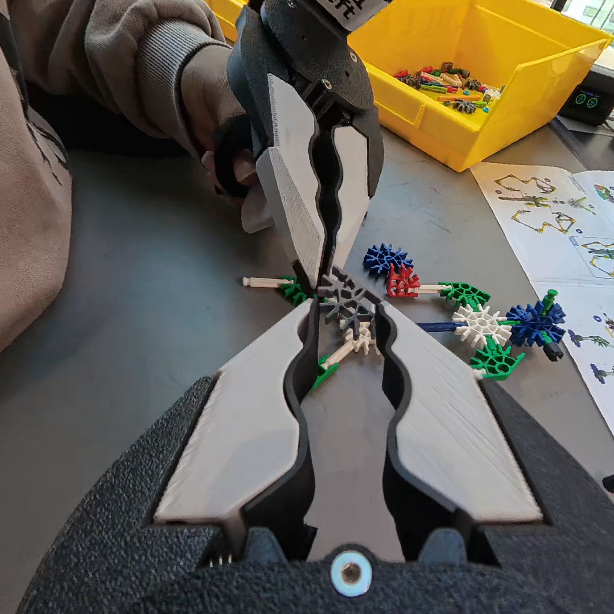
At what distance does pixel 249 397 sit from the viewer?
0.089 meters

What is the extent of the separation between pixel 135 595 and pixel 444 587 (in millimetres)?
45

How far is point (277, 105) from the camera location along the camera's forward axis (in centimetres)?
17.9

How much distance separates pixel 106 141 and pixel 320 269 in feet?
0.824

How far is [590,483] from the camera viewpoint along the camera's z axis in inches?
2.33

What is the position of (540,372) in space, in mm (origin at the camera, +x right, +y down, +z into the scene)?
(159, 45, 223)

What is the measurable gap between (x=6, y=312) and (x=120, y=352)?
49 mm

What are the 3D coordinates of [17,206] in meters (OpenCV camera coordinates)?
(-0.138, -0.046, 0.200)

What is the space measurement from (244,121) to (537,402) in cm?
23.8

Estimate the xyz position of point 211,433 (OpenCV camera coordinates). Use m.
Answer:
(-0.020, 0.028, 0.080)

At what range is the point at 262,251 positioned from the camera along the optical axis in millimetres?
274

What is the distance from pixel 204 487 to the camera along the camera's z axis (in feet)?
0.222

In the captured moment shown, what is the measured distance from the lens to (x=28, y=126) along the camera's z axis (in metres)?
0.247

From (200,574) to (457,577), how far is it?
1.45 inches

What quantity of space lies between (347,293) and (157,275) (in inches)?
5.77

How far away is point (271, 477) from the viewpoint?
0.222 ft

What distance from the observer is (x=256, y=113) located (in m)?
0.172

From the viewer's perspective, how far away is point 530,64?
0.304 metres
